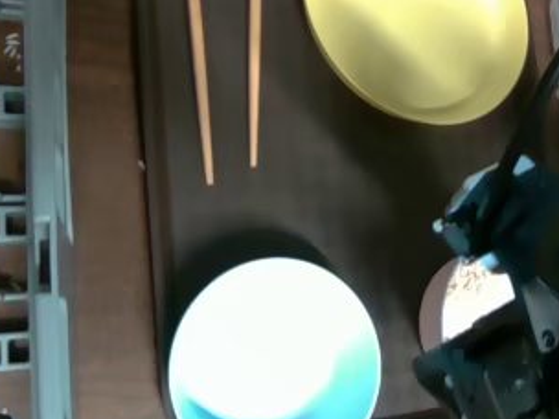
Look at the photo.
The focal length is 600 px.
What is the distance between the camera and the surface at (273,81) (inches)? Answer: 15.7 inches
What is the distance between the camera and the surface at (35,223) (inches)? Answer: 9.7 inches
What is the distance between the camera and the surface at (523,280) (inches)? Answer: 9.2 inches
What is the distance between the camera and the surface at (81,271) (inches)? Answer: 13.5 inches
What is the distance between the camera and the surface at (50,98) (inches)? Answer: 10.2 inches
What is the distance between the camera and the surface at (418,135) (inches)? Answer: 16.9 inches
